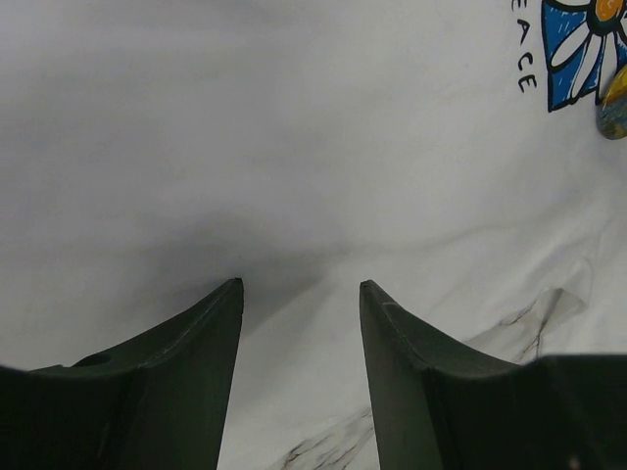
Input: What lateral offset separates the garment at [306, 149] from the gripper's fingertips (centimetres)? Digits only. Use signs: + is right.
Output: +0.3
Input: How far forward along the approach axis does the garment sit relative to the gripper's fingertips (centimetres)? Digits only.
Output: 3.3
